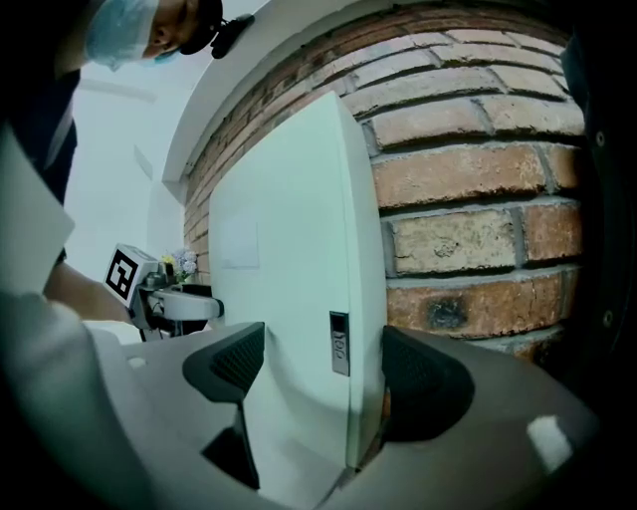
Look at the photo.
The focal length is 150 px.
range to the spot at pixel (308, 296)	8 cm.
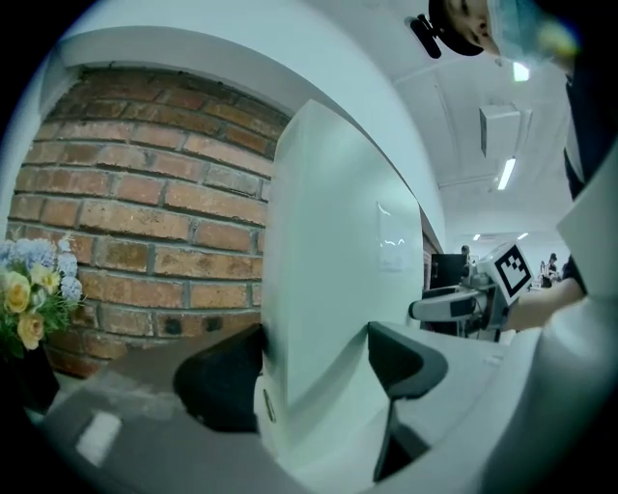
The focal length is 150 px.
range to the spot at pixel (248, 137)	27 cm.
